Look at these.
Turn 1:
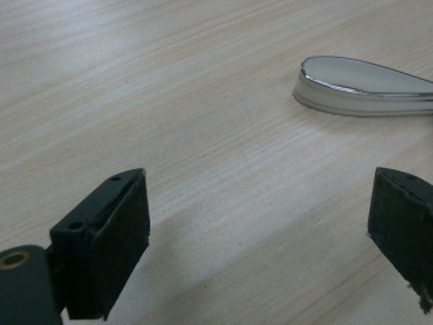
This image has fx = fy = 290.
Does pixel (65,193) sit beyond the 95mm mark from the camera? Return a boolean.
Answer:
true
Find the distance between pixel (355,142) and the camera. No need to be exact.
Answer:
128mm
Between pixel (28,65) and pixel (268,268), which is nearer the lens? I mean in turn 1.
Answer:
pixel (268,268)
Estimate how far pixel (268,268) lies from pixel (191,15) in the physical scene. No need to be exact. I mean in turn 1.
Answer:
144mm
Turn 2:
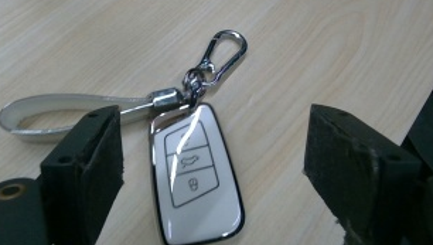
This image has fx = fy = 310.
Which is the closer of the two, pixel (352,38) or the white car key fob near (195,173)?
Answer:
the white car key fob near (195,173)
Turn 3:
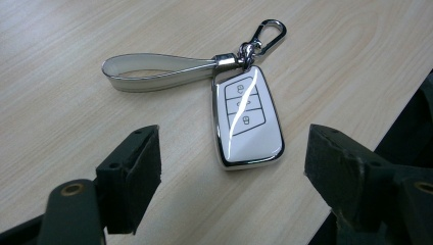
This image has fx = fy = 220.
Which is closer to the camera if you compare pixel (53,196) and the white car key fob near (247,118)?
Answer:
pixel (53,196)
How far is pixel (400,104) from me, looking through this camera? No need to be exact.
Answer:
157mm
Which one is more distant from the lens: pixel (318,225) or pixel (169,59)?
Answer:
pixel (169,59)
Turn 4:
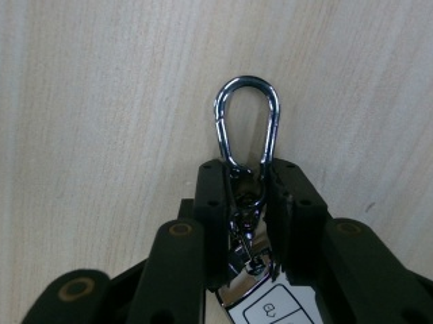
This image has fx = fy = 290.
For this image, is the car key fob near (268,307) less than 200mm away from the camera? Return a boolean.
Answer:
true
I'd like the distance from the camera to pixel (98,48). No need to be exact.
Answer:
97mm
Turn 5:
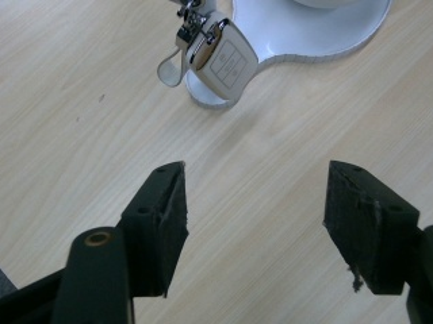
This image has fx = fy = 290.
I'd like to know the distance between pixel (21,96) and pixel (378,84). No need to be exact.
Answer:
373mm
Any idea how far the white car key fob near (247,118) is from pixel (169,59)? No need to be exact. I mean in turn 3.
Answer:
68mm
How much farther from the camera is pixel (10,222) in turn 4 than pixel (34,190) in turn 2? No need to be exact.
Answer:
52mm
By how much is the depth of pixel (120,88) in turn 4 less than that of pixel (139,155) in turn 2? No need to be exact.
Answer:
57mm
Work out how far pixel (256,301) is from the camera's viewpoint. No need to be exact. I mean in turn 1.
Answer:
101mm
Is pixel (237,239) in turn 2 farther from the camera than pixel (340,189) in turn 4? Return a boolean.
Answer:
true
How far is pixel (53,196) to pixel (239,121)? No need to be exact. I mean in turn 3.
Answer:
94mm
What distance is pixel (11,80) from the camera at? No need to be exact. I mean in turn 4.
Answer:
100mm
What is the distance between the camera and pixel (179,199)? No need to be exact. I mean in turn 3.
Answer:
128mm
